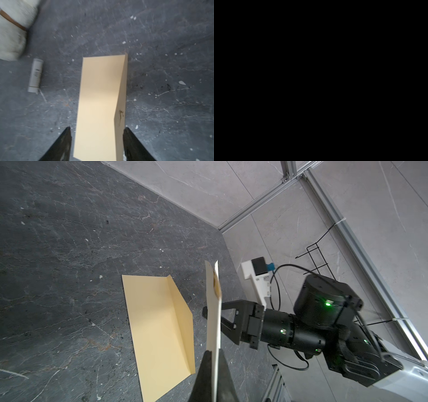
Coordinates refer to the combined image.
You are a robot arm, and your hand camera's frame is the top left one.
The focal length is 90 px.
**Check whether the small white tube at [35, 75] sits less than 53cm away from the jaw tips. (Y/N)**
Y.

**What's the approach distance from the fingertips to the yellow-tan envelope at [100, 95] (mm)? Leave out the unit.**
105

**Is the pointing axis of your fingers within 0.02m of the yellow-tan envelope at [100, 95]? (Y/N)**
N.

